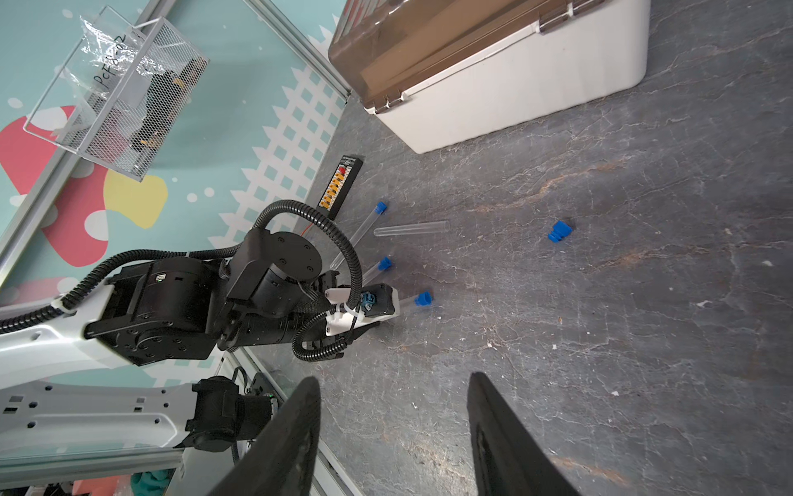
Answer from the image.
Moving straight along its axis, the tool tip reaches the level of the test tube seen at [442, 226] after 32.2 centimeters.
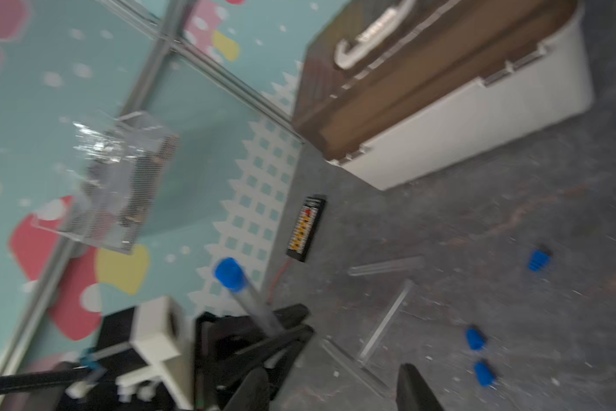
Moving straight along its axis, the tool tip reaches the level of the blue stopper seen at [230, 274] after 10.0 centimeters.
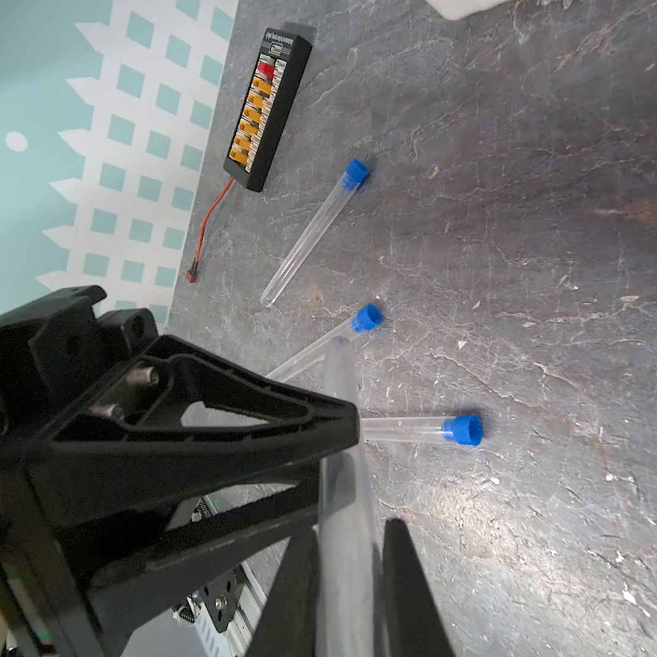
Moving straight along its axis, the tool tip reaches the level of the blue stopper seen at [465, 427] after 12.4 centimeters.
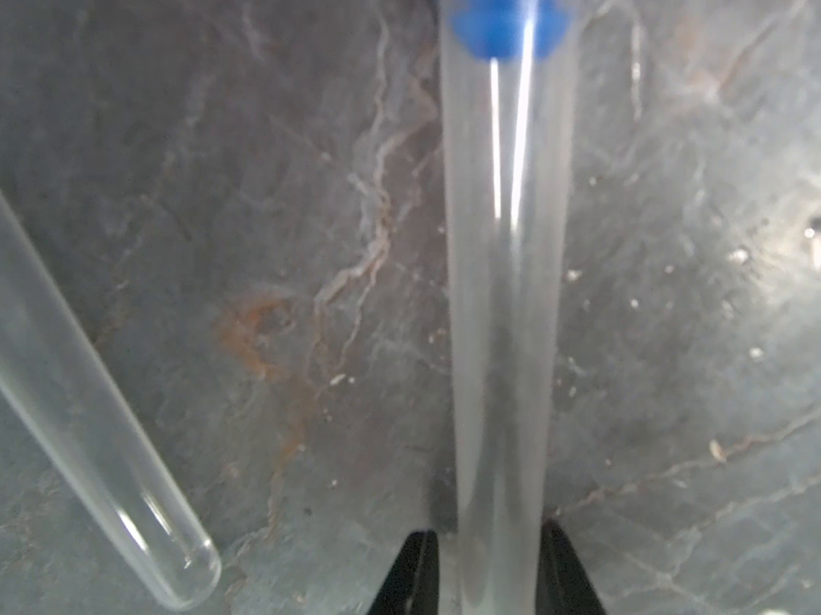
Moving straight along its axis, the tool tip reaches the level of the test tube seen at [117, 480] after 1.9 centimeters.
